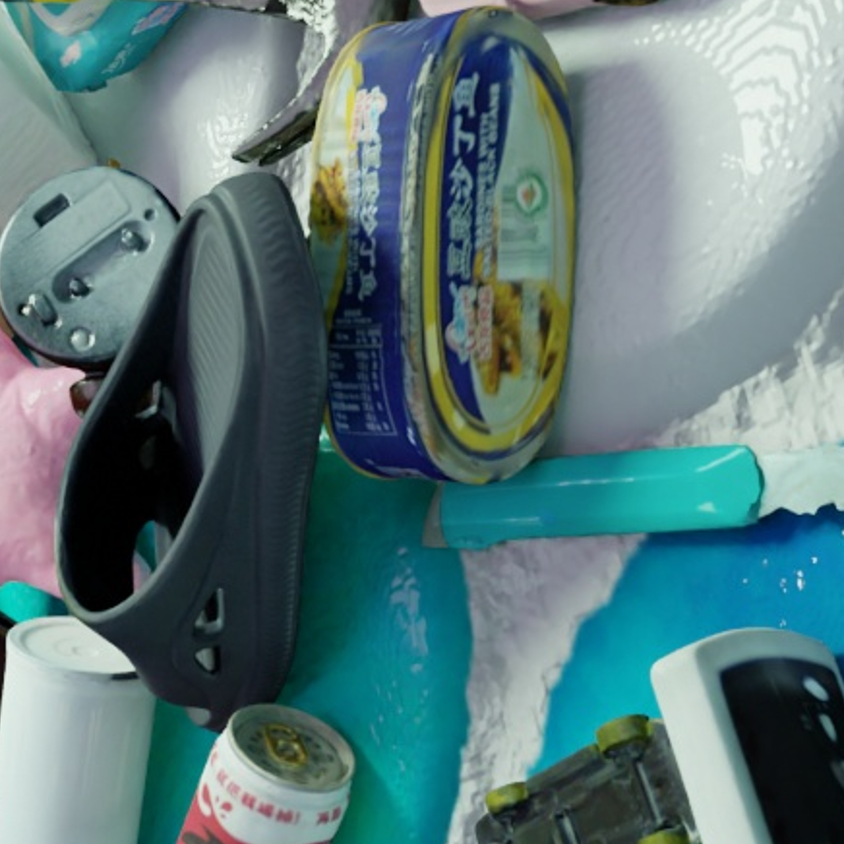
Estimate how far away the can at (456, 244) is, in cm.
56.0
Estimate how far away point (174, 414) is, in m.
0.59
